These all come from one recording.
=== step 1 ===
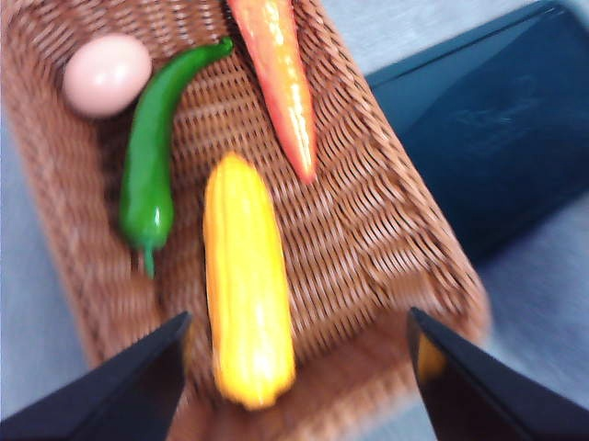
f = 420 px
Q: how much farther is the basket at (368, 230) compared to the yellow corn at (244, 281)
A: 4.9 cm
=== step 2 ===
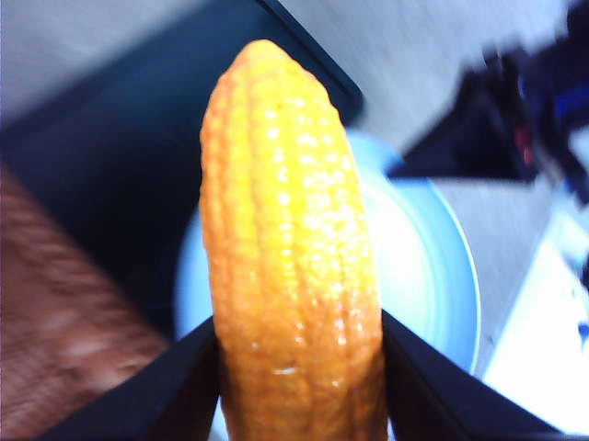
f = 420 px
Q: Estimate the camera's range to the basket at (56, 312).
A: 21.7 cm
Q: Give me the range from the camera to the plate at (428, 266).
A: 28.3 cm
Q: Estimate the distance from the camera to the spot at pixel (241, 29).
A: 35.5 cm
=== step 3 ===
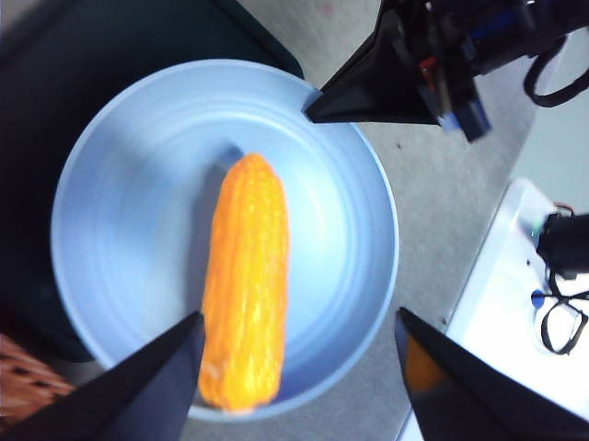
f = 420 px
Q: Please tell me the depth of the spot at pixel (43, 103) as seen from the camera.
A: 26.3 cm
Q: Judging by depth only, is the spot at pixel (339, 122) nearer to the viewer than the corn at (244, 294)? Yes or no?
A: No
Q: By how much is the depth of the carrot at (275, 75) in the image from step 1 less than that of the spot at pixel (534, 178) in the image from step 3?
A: 19.4 cm
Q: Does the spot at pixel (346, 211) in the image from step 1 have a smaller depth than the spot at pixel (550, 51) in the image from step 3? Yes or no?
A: No
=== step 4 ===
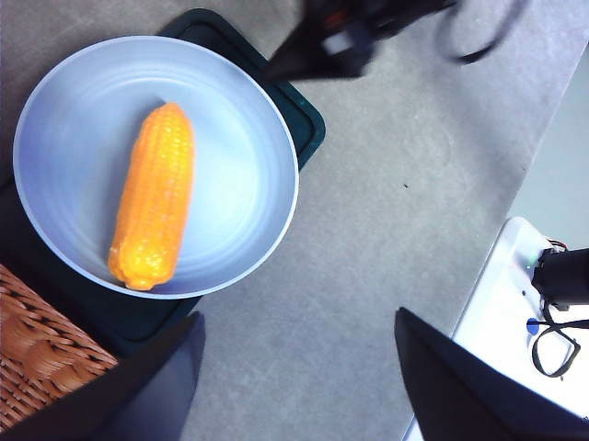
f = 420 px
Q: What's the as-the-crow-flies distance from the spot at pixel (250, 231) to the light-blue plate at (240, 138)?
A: 8.4 cm
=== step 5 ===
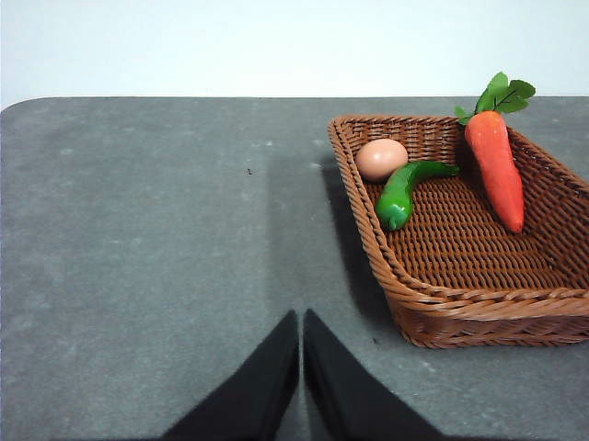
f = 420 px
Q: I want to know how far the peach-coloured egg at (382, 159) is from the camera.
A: 42.6 cm
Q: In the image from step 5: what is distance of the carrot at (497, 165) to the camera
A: 39.8 cm
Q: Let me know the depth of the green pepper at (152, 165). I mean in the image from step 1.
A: 25.3 cm
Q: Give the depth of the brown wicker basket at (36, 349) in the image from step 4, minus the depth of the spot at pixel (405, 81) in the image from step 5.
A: -51.1 cm
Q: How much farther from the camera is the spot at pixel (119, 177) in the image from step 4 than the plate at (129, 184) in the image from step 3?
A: 7.6 cm
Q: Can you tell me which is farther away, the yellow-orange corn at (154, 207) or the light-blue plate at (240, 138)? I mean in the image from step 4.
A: The light-blue plate
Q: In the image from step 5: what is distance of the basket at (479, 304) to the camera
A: 21.6 cm
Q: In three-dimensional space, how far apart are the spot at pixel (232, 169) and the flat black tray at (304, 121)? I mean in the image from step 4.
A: 9.0 cm
